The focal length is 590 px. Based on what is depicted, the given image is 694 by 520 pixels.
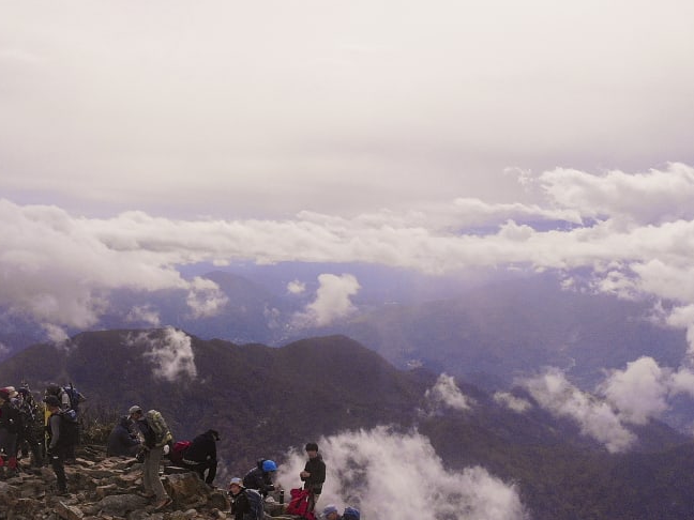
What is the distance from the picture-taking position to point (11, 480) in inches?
575

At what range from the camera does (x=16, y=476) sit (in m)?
15.0

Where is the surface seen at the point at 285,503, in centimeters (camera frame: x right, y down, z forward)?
(-210, 780, 1766)

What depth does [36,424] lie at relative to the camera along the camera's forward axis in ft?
52.1

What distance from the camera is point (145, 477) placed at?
14867 mm

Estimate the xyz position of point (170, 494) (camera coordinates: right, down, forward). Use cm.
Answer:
(-488, 654, 1484)

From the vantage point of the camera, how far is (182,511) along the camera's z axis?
1404cm

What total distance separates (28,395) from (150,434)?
16.4 feet

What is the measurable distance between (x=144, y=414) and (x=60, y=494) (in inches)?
120

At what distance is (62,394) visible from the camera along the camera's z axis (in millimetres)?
15422

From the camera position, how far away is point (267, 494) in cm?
1575

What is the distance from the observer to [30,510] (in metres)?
13.2

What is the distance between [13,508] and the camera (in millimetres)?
13150

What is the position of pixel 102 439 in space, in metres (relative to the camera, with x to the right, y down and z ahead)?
(-8.86, 6.64, 19.31)
